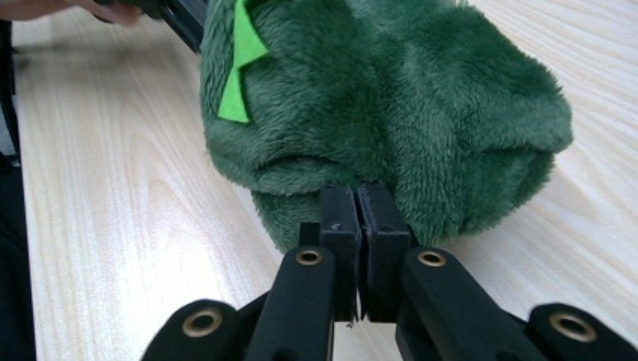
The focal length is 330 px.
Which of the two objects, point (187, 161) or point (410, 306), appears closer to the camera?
point (410, 306)

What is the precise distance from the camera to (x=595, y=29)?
214 mm

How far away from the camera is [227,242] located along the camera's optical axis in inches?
6.30

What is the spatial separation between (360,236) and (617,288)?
0.127 meters

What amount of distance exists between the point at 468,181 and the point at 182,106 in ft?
0.603

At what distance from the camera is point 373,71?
0.387ft

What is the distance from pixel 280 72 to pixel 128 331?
0.129 meters

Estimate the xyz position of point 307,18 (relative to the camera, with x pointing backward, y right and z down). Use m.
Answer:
(-0.106, -0.004, -0.052)

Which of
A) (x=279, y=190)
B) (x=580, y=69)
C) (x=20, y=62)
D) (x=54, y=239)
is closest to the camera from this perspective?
(x=279, y=190)

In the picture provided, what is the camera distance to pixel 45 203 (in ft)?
0.612

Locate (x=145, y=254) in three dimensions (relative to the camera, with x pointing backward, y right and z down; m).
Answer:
(-0.162, -0.086, 0.037)

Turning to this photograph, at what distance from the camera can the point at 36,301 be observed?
0.155 metres

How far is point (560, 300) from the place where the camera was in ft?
0.429

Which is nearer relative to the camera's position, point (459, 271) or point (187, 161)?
point (459, 271)

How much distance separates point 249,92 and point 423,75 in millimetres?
64

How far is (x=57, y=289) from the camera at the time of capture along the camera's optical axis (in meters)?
0.157

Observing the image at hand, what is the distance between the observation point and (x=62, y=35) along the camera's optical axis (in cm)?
29.1

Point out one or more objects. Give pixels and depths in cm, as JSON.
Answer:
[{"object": "fleece", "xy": [390, 97], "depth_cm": 12.1}, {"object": "light green spike", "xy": [235, 104], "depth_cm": 11.3}]
